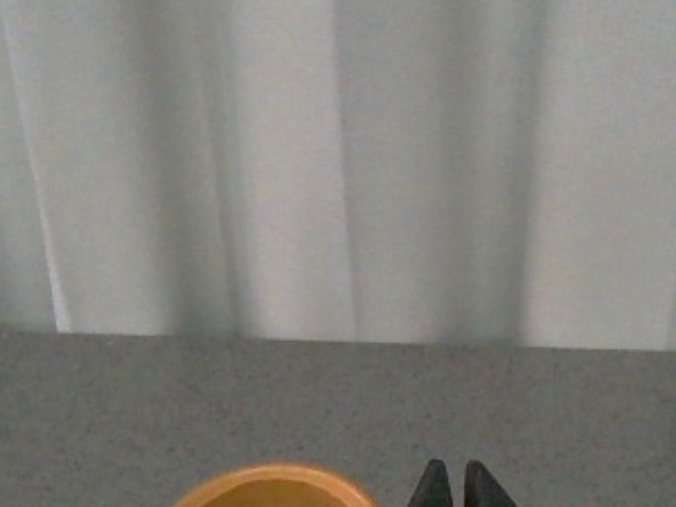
1. How far does the camera sit from the surface at [634, 172] in metres? Answer in JSON.
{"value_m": 0.559}
2. How far does the camera sit from the surface at [492, 276] in metres? Answer in JSON.
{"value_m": 0.633}
3. How far does the camera sit from the surface at [352, 95] in metres? Answer in JSON.
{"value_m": 0.547}
4. How far does the camera sit from the surface at [287, 16] in metres? Answer in JSON.
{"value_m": 0.528}
